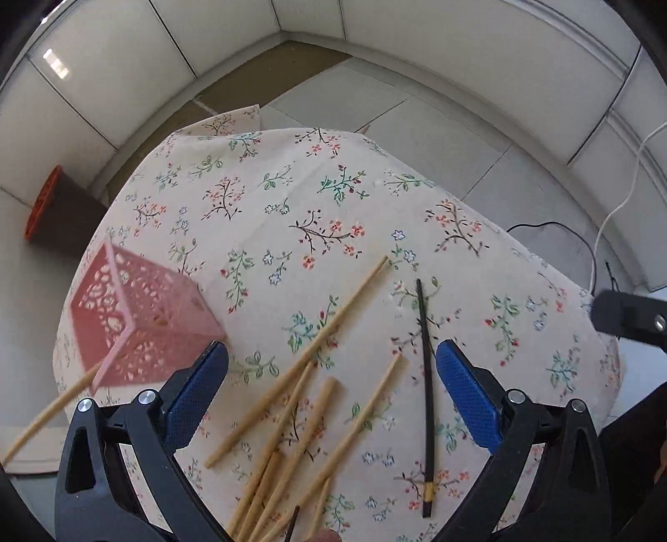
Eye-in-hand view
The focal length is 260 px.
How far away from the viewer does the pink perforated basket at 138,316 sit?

Approximately 108mm.

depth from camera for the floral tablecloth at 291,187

It's 222mm away.

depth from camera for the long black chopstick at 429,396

About 160mm.

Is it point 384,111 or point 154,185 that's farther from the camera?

Point 384,111 is more distant.

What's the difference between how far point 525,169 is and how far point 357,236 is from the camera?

Something like 274mm.

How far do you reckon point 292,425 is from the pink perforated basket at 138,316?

Around 133mm.

